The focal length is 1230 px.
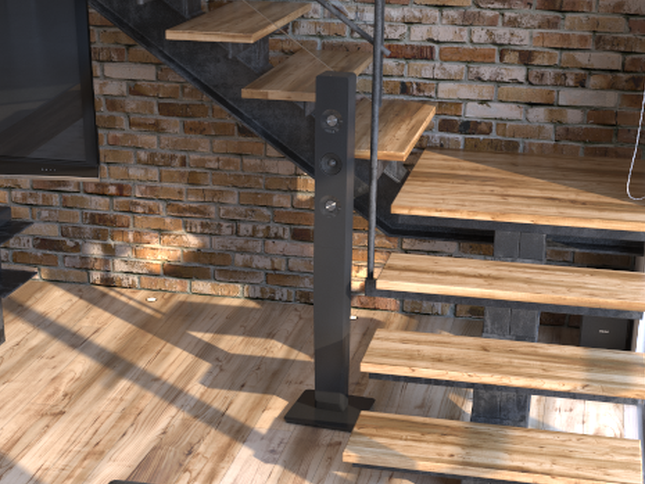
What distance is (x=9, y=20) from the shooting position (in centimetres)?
428

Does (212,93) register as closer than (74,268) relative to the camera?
Yes

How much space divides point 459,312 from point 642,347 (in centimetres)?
103

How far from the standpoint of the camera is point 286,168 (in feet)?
17.2

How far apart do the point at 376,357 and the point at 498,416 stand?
17.1 inches

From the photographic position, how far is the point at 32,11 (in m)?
4.24

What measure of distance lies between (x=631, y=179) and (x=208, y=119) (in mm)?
1774

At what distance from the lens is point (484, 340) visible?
405 cm

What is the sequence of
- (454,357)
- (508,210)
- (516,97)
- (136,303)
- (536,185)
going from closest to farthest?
(454,357) < (508,210) < (536,185) < (516,97) < (136,303)

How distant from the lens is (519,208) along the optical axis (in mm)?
4215

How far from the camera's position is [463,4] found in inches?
192

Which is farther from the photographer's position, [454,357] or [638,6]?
[638,6]

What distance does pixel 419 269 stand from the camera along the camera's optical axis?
4158mm

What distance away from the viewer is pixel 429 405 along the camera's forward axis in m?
4.43

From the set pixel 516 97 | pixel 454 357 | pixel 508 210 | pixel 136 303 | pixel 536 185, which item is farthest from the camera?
pixel 136 303

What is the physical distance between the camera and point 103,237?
552 cm

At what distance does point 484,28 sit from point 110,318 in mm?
1952

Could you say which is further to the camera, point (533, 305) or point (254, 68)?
point (254, 68)

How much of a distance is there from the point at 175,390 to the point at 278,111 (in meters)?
1.12

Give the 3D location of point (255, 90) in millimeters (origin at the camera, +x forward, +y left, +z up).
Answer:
(4221, 226, 511)

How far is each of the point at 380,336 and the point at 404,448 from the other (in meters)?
0.49

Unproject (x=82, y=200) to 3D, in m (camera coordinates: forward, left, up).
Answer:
(5.48, 1.06, 0.18)

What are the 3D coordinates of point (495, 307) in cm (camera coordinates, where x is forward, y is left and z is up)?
(407, -58, -22)
